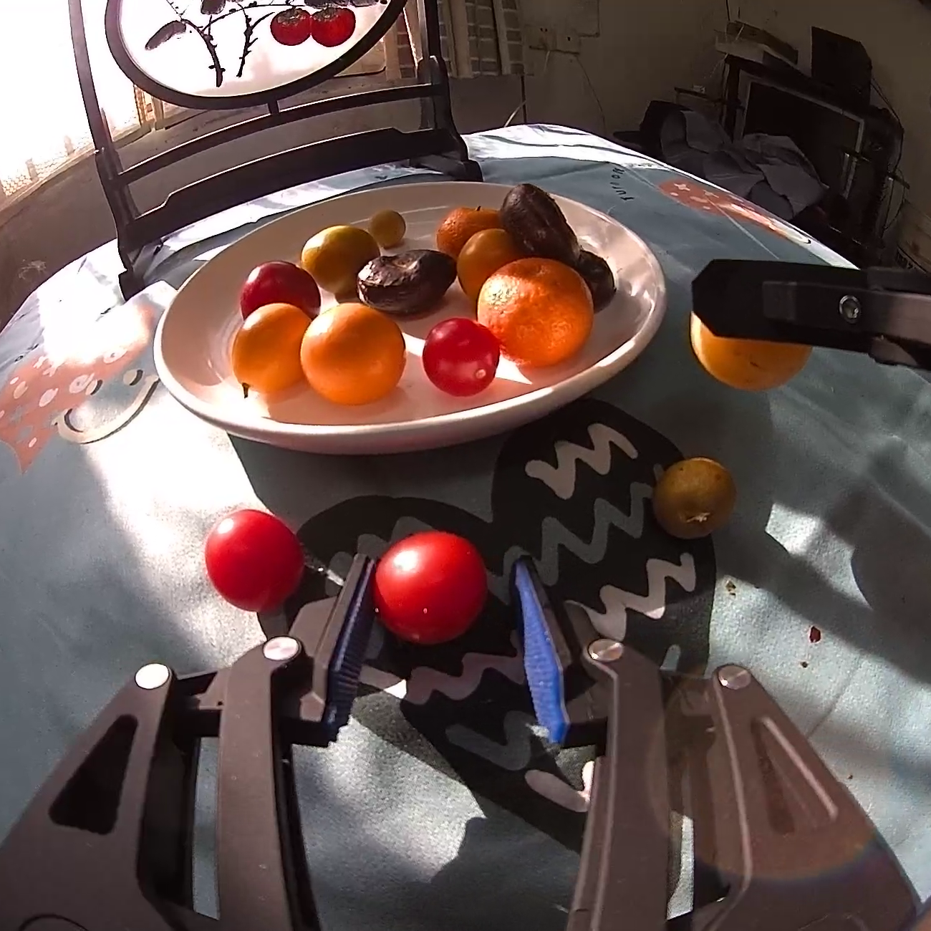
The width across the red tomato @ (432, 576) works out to 28 millimeters.
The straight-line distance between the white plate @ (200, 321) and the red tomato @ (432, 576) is 189 millimeters.
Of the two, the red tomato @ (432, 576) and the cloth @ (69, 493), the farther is the cloth.
